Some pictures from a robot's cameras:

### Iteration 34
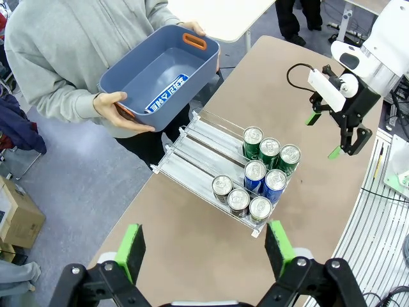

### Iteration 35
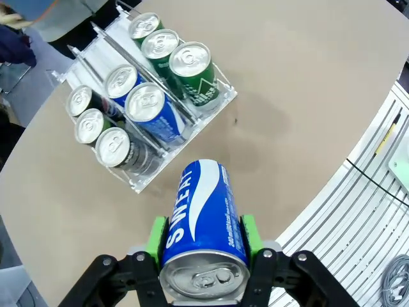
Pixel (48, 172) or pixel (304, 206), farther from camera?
Pixel (48, 172)

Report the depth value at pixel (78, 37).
559 millimeters

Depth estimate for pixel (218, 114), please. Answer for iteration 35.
397 millimeters

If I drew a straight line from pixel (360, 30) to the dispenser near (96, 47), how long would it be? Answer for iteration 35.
624 millimeters

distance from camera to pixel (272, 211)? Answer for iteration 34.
615 millimeters

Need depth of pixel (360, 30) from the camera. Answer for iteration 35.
378 millimeters

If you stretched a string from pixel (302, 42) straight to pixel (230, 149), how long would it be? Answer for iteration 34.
1946 millimeters

